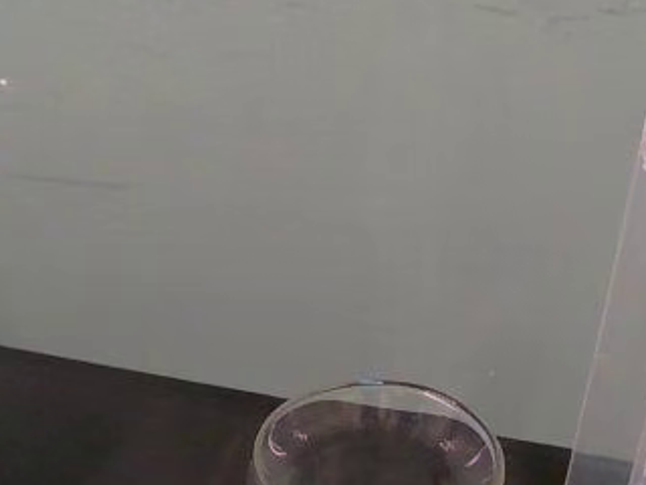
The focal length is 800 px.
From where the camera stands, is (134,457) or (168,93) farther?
(168,93)

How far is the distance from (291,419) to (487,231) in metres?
0.498

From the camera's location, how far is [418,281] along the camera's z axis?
26.36 inches

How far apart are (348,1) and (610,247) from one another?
0.902 ft

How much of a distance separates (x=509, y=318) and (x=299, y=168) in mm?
214

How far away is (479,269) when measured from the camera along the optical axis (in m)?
0.650

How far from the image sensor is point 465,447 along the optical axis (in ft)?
0.492

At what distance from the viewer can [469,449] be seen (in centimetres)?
14.9

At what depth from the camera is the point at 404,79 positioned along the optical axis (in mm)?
588

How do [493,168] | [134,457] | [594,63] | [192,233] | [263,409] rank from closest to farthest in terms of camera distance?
[134,457] → [263,409] → [594,63] → [493,168] → [192,233]

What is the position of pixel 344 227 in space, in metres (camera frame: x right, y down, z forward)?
(0.018, -0.013, 0.662)

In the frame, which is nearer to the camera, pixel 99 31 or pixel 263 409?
pixel 263 409

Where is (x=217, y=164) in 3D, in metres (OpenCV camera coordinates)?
(-0.088, -0.065, 0.663)

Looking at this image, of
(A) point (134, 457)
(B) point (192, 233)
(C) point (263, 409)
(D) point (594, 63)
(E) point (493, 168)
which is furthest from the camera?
(B) point (192, 233)

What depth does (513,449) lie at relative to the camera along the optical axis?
38.1 cm

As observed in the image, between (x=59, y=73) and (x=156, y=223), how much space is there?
0.151 meters

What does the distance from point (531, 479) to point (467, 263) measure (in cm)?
30.2

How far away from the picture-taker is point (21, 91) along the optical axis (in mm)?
676

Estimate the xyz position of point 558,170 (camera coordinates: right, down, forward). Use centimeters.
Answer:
(17.6, -5.4, 59.3)

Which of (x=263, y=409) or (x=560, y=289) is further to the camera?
(x=560, y=289)

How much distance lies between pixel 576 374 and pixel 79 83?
48.4cm

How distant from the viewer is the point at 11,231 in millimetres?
747

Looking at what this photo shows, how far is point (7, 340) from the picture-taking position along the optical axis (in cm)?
81.2
